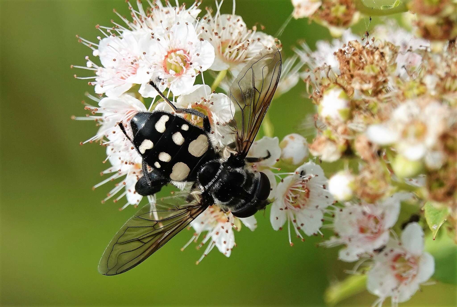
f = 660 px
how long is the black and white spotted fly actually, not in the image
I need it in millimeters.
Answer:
24 millimetres
